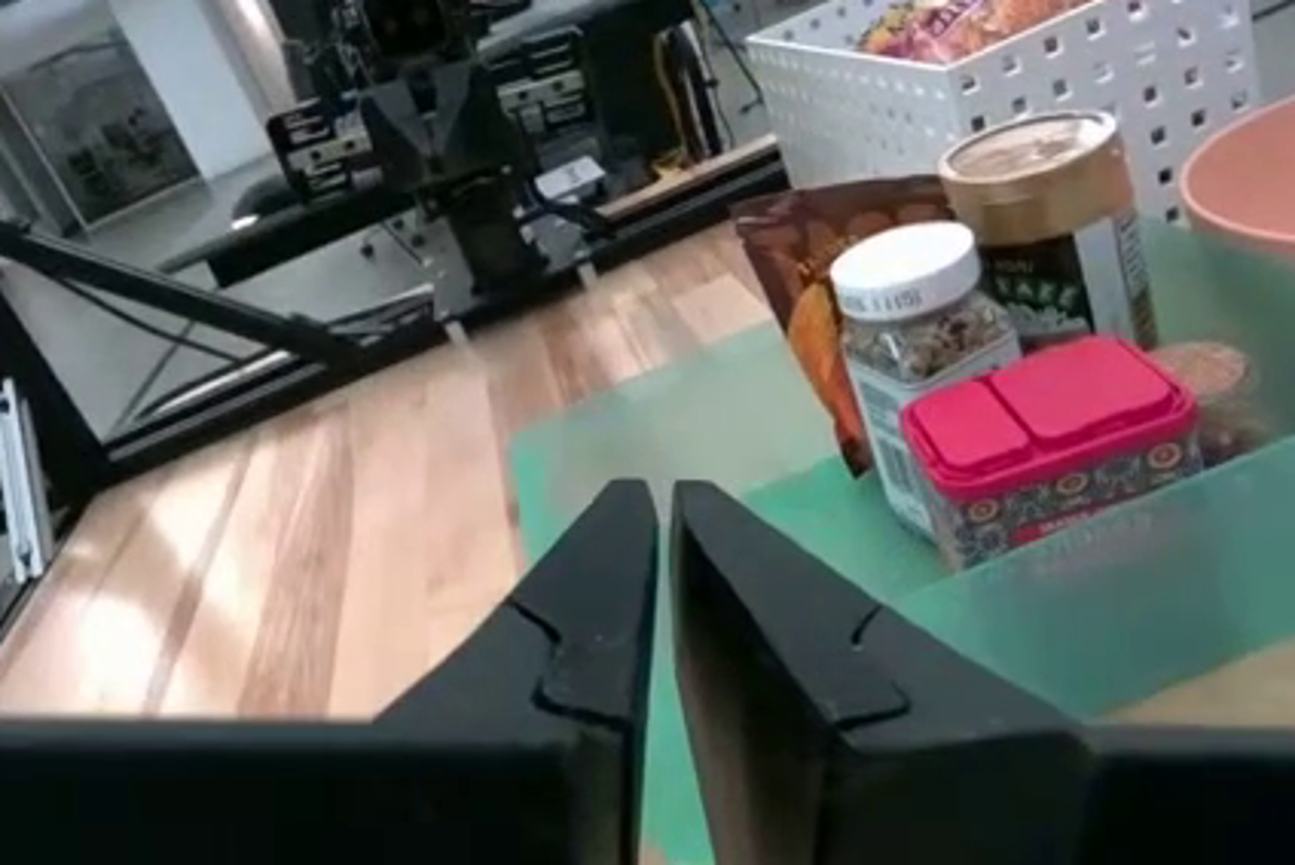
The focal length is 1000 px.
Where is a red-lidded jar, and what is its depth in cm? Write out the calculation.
Location: (1061, 435)
Edges: (926, 489), (1181, 387)
Apparent size = sqrt((1181 - 926)^2 + (489 - 387)^2) = 275 px
Actual size ≈ 6.6 cm
Depth = focal length * actual size / apparent size = 1000 * 6.6 / 275 = 24.0 cm
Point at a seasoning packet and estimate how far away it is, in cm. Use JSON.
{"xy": [801, 224], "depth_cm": 35.3}
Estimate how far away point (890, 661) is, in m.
0.066
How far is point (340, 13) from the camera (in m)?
0.577
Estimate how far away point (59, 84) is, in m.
4.483
